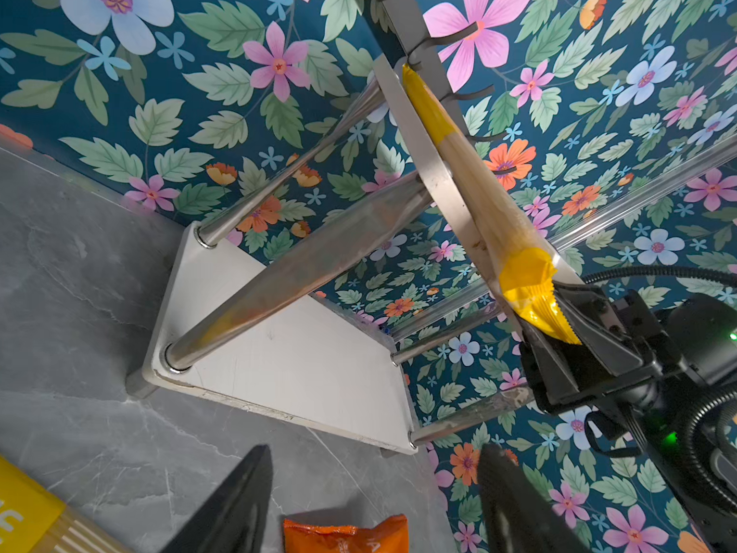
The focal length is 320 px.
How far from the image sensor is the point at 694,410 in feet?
0.748

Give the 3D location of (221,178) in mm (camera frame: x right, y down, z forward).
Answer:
(-207, -129, 467)

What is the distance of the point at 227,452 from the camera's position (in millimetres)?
384

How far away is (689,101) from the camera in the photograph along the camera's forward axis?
560 mm

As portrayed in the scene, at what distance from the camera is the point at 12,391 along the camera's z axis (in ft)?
0.860

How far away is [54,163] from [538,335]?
0.522m

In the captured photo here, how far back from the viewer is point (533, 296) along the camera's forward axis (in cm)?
18.5

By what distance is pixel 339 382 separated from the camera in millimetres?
517

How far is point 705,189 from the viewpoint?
2.270 ft

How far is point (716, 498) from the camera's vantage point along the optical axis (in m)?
0.224

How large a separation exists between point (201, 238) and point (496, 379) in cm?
76.4

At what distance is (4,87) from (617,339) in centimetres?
57.1

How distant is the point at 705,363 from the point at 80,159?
0.646 meters

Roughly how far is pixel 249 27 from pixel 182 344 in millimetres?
306

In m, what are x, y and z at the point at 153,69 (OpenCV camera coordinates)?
(-0.224, -0.204, 0.348)

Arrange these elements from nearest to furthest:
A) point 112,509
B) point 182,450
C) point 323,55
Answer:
1. point 112,509
2. point 182,450
3. point 323,55

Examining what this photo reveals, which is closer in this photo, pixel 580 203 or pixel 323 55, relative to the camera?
pixel 323 55

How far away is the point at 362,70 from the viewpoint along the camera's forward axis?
39.9 cm

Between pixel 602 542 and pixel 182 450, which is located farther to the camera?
pixel 602 542

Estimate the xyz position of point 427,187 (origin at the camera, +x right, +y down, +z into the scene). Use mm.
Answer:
(36, -51, 196)

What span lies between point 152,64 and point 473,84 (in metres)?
0.384

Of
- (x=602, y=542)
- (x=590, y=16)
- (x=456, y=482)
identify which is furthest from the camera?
(x=456, y=482)

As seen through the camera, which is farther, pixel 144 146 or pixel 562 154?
pixel 562 154
